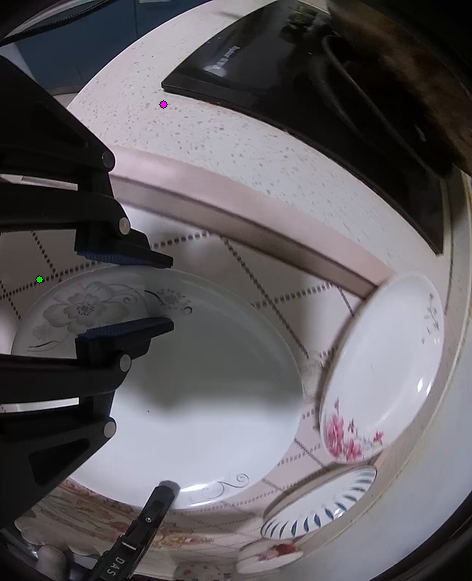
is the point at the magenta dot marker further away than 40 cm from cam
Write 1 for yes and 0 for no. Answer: 0
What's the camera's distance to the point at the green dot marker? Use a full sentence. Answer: The point at the green dot marker appears at a camera distance of 14.0 cm.
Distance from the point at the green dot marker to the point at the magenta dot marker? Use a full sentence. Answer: The point at the magenta dot marker and the point at the green dot marker sit about 19.2 cm from each other.
